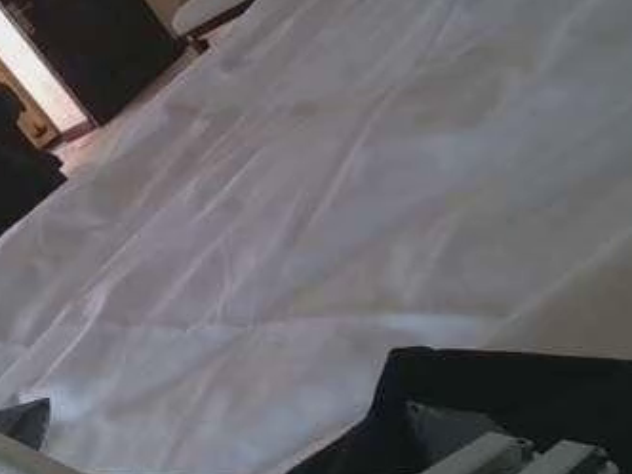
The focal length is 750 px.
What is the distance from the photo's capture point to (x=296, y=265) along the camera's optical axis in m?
0.40

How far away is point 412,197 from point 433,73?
134mm

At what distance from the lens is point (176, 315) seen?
43.4 centimetres

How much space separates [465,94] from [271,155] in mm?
150

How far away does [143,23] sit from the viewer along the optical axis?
16.712 ft

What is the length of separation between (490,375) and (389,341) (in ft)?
0.21

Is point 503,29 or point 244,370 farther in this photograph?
point 503,29

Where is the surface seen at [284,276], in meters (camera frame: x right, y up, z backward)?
(-0.018, -0.021, -0.401)

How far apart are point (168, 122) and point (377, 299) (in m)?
0.48

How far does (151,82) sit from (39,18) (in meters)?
0.85

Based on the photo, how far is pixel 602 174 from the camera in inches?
12.78

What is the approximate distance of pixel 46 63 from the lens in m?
4.63

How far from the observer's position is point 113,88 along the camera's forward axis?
4922mm

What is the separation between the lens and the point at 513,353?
0.27 meters

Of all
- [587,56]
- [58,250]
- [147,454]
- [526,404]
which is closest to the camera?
[526,404]

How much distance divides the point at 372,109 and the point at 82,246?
0.965ft

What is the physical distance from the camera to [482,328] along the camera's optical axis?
29.3 cm

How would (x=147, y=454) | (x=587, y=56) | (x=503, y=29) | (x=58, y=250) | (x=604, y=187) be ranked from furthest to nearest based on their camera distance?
(x=58, y=250), (x=503, y=29), (x=587, y=56), (x=147, y=454), (x=604, y=187)

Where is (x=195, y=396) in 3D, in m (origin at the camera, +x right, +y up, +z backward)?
(-0.060, -0.079, -0.365)

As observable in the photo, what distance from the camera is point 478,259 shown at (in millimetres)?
326

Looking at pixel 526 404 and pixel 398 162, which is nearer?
pixel 526 404

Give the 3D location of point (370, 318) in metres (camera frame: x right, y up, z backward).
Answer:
(0.023, -0.036, -0.337)

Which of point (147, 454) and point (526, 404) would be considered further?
point (147, 454)
